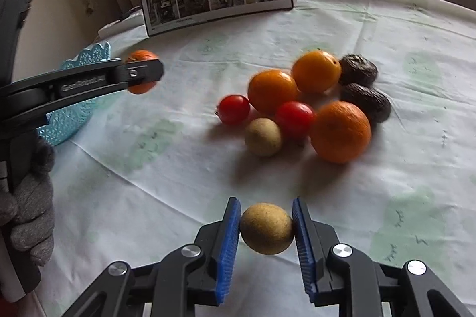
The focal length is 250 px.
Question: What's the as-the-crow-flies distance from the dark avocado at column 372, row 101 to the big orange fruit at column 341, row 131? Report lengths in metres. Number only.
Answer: 0.04

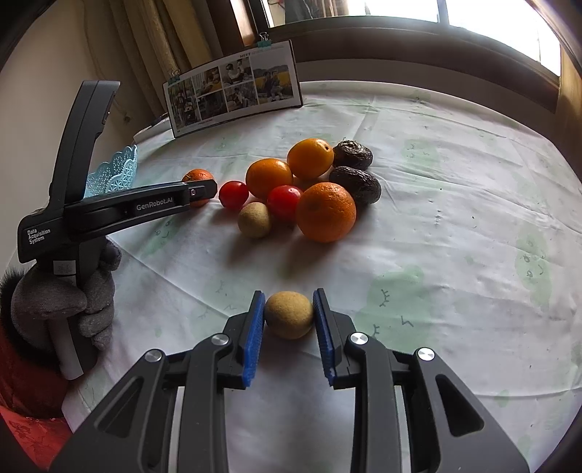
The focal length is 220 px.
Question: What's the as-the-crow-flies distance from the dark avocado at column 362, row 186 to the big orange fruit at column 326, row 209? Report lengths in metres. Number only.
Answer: 0.03

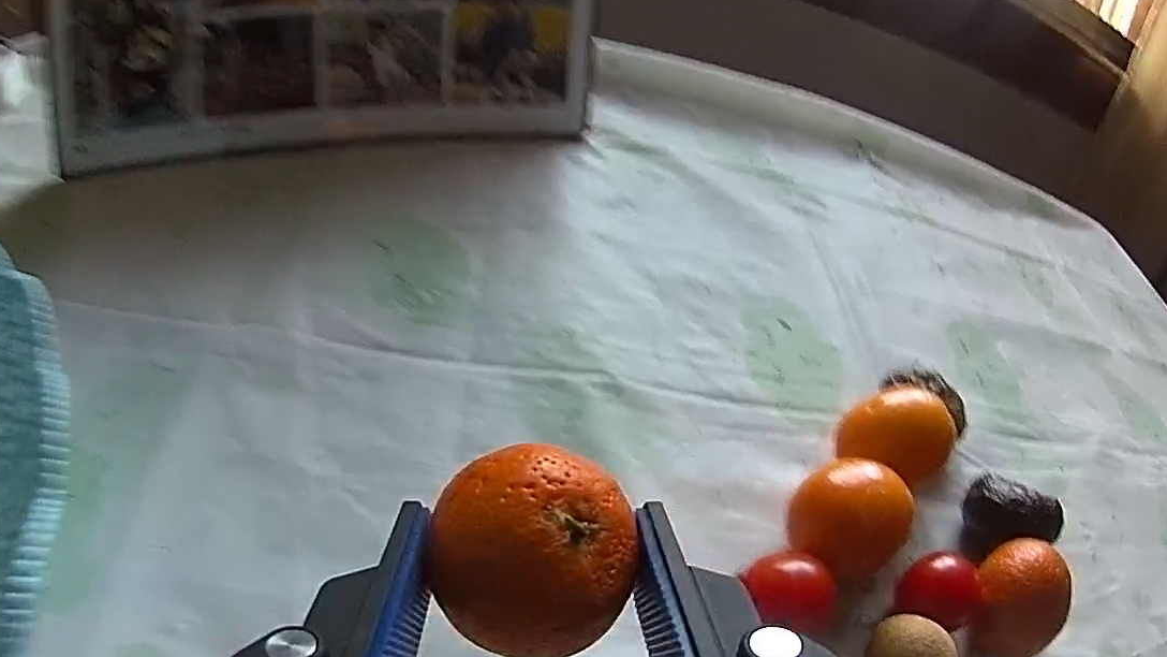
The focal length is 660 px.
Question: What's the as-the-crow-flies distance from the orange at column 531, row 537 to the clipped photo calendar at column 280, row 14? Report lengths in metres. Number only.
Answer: 0.29

